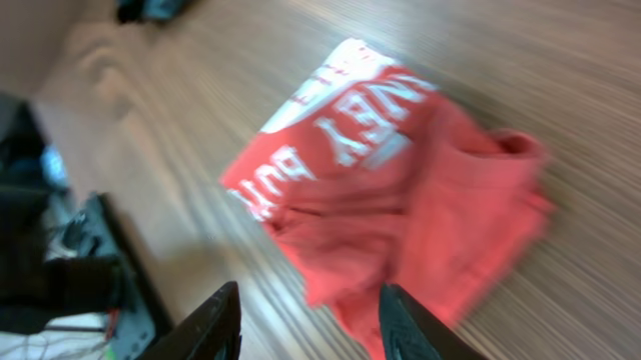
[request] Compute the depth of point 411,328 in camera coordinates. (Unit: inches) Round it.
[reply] About 3in.
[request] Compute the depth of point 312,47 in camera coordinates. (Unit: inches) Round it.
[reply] About 13in.
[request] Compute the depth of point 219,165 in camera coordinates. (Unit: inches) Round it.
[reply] About 14in.
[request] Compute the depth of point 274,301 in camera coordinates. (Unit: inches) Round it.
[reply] About 12in.
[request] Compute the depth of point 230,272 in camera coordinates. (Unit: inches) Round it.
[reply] About 13in.
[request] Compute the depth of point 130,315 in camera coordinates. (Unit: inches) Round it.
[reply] About 14in.
